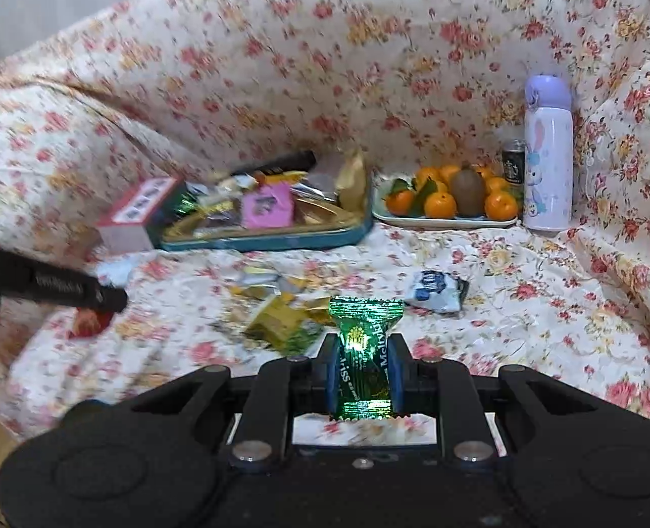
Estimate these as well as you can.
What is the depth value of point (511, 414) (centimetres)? Approximately 7.3cm.
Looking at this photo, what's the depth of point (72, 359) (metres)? Approximately 0.356m.
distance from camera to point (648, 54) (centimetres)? Approximately 30.9cm.
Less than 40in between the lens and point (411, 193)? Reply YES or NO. YES.
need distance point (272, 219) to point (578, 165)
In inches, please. Approximately 16.1in.
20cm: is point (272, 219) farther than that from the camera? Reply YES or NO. YES.
